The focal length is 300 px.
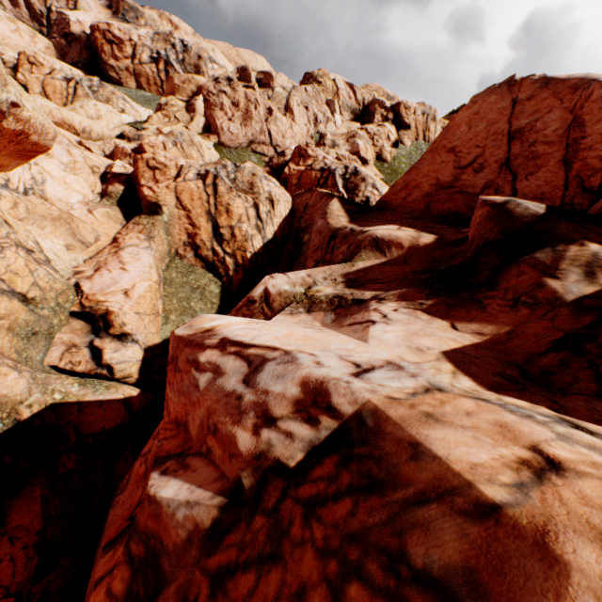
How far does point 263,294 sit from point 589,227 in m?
11.6

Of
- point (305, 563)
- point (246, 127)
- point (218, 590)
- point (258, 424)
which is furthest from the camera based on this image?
point (246, 127)

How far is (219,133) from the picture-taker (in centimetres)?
3180

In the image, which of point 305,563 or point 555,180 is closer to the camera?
point 305,563

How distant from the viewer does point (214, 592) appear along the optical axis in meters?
3.23

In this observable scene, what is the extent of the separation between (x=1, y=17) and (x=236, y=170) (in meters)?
72.3

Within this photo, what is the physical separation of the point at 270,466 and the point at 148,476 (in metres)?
5.33

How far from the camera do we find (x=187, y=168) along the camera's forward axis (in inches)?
869

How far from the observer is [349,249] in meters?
15.5

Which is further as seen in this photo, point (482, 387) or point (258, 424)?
point (482, 387)

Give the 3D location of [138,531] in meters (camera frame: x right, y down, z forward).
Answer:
(-2.27, 3.24, 4.22)

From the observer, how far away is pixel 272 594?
2697 mm

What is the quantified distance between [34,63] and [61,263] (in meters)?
43.4

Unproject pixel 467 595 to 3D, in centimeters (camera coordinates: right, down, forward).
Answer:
(109, 192, 196)

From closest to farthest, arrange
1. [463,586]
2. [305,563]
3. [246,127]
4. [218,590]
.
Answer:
[463,586], [305,563], [218,590], [246,127]

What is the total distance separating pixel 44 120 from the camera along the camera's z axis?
12617mm

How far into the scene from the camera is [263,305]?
1285cm

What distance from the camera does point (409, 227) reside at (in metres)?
16.5

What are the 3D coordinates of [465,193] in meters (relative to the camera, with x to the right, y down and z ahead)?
(11.60, -7.61, 21.28)

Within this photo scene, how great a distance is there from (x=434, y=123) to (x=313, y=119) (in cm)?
2465

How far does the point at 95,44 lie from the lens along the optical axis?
70.5 metres

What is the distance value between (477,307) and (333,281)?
6.02m

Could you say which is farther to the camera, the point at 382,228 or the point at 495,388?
the point at 382,228
